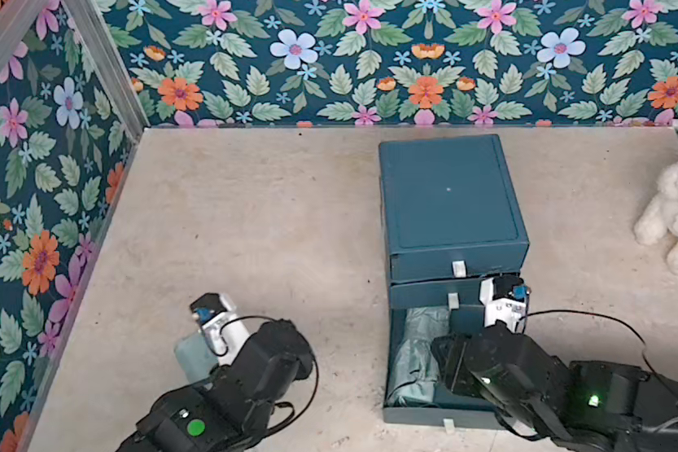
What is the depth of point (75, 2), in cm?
101.1
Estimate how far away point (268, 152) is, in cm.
119.0
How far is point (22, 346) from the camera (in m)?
0.91
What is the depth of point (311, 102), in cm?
121.2
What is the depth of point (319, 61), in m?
1.14
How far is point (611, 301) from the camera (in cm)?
97.8
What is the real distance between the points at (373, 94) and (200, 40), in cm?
34.1
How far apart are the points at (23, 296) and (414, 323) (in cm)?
59.7
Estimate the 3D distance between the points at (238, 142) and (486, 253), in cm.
62.9
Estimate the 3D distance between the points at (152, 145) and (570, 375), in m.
0.96
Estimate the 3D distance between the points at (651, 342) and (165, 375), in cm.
75.8
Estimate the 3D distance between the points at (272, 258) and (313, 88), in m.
0.36
